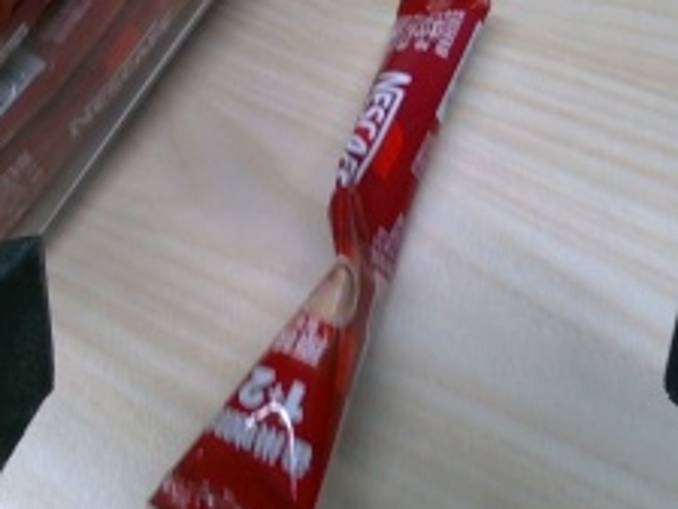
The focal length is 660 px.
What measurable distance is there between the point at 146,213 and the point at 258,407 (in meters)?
0.066

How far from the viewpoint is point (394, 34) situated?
0.177m

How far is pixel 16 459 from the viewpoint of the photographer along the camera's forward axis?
137 mm

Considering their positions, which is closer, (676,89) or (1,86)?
(1,86)

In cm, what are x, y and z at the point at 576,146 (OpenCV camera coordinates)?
(5.9, -2.7, 16.8)

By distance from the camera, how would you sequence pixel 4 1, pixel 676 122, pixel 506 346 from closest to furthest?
1. pixel 4 1
2. pixel 506 346
3. pixel 676 122

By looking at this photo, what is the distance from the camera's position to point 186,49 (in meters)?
0.183

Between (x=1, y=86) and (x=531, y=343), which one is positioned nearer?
(x=1, y=86)

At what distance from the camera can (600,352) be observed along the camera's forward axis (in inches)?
5.75

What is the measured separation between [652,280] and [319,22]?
11.0 centimetres

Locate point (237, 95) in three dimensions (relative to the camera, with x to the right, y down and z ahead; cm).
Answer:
(-2.8, -4.3, 17.6)

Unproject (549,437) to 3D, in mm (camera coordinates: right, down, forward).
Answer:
(42, 37, 139)

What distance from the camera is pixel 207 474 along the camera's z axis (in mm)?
115

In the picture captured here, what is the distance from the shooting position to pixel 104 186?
0.537ft

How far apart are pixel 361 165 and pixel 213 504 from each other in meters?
0.075

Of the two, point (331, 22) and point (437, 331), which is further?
point (331, 22)

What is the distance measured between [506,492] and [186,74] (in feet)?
0.428

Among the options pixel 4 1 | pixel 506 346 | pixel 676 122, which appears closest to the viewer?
pixel 4 1

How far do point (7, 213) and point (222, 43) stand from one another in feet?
0.255

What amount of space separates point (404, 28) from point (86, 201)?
95 mm

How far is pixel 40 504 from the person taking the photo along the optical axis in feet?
0.437

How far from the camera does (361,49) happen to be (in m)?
0.182

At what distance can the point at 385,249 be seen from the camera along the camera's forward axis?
0.483ft
